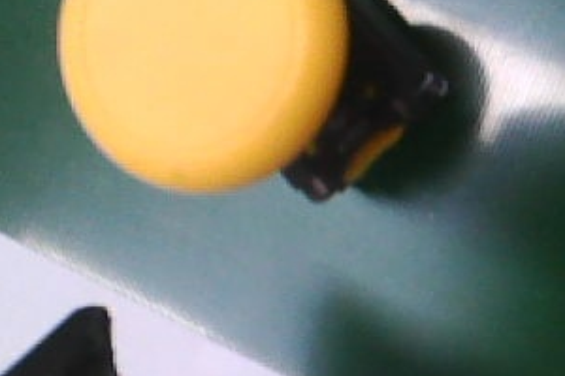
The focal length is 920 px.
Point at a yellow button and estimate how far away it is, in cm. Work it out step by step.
Pixel: (204, 29)
Edges: (59, 35), (347, 35)
Span in the image = 347 - 59 = 288 px
Physical span ~ 3.7 cm
Depth = focal length * physical span / span in the image = 920 * 3.7 / 288 = 11.8 cm
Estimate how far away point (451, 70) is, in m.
0.184
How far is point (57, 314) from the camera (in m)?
0.280
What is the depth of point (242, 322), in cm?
19.3
